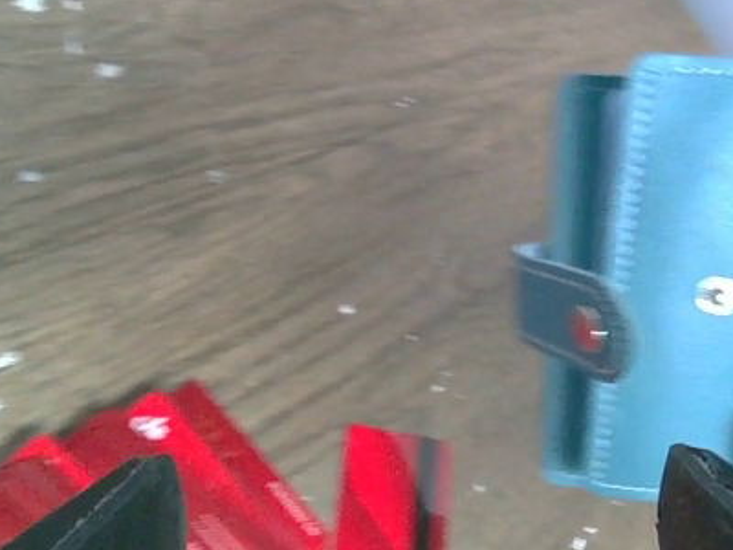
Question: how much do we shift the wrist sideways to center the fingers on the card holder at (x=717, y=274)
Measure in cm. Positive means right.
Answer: 6.7

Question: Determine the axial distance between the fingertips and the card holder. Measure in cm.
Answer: 7.0

